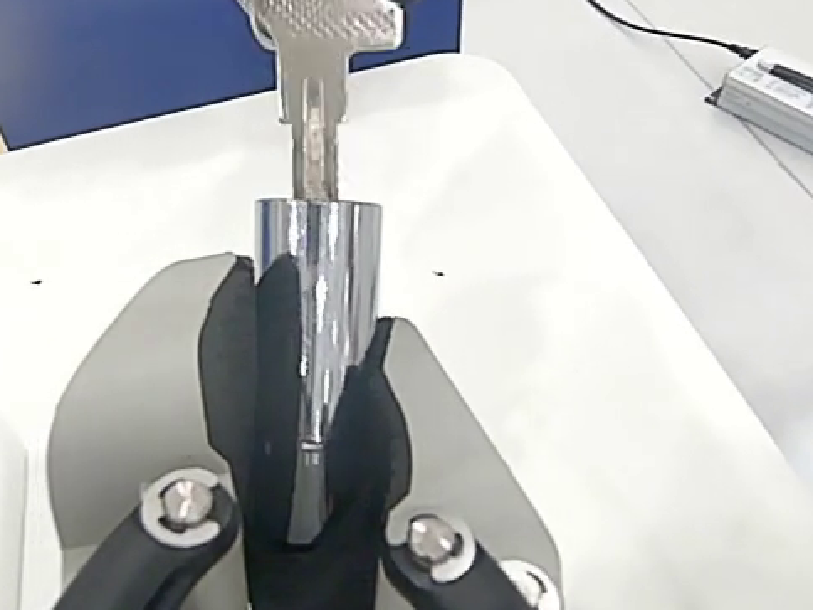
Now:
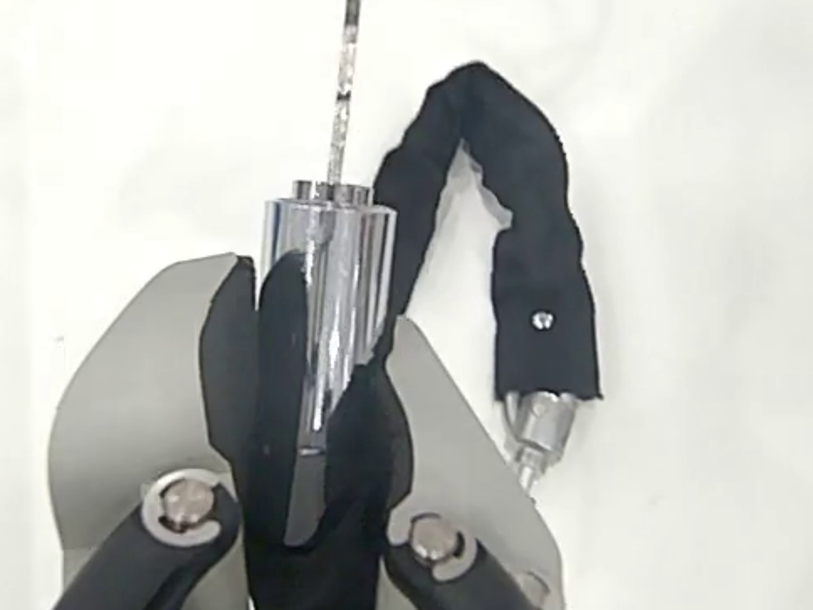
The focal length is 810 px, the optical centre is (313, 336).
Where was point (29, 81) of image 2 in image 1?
hidden
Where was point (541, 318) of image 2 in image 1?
out of view
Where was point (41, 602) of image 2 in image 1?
out of view
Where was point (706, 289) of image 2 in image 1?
out of view
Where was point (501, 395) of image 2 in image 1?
out of view
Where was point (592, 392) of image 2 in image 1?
out of view
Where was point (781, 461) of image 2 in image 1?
out of view
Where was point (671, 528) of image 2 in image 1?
out of view
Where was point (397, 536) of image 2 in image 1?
on the gripper
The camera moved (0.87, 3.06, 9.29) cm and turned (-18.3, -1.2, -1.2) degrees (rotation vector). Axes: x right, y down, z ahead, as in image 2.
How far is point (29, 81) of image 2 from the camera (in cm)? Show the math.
In image 1: hidden, so can't triangulate
Depth by eye ~ 33.7 cm
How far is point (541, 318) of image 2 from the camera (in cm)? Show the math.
In image 1: out of view, so can't triangulate
Depth by eye ~ 26.2 cm
